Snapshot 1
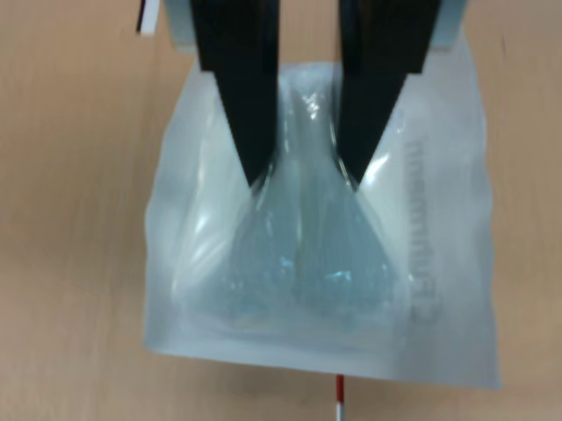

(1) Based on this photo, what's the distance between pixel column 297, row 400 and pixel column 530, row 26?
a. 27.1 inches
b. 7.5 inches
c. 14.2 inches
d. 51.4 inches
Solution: b.
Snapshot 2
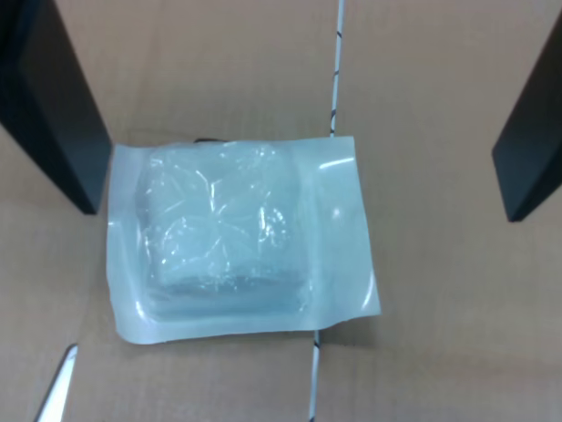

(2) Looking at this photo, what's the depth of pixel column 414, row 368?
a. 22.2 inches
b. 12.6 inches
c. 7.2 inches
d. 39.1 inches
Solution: c.
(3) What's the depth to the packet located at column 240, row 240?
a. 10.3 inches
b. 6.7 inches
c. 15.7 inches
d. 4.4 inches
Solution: b.
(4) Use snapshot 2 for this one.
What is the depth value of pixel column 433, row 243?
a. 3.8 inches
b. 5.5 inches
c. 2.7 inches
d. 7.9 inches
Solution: d.
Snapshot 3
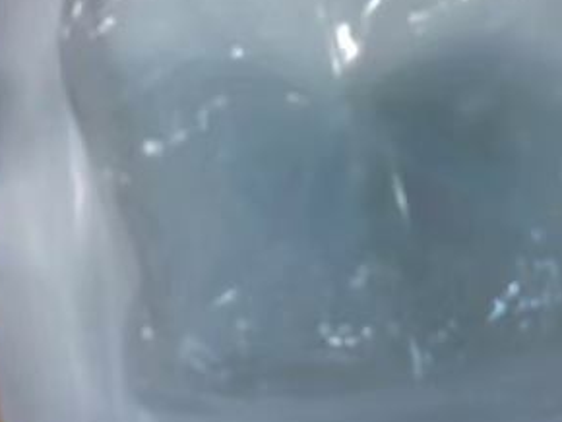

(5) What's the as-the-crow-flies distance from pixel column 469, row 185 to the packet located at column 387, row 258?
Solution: 0.4 inches
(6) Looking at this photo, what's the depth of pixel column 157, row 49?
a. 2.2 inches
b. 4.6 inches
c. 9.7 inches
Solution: b.
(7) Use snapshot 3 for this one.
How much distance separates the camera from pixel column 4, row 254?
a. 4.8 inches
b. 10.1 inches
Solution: a.
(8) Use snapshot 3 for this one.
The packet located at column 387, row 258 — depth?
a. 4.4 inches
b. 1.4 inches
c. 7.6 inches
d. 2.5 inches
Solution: a.
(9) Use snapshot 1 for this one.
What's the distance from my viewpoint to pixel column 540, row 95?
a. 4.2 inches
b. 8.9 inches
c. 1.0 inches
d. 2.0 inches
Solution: b.
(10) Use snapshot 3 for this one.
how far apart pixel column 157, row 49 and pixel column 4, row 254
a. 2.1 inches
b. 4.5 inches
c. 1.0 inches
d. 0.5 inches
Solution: c.
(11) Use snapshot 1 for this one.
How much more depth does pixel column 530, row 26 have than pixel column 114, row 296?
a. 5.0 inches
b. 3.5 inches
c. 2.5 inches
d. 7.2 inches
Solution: c.
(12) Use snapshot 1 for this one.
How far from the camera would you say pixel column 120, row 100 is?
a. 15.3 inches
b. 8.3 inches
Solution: b.
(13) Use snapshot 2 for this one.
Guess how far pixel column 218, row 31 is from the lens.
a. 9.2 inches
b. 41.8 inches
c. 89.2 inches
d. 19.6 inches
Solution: a.
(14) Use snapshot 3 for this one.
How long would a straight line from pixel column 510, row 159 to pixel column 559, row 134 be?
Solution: 0.2 inches
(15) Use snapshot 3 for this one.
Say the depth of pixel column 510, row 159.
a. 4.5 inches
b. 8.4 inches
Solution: a.
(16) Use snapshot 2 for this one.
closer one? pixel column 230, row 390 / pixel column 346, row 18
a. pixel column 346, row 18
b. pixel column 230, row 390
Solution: b.
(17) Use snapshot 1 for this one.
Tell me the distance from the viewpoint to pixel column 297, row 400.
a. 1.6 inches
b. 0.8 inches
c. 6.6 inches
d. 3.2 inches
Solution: c.
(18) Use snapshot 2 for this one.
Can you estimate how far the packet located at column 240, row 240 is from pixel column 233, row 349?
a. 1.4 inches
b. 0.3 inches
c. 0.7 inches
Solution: a.
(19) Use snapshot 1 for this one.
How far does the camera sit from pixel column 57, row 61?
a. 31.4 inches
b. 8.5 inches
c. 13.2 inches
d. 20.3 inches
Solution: b.
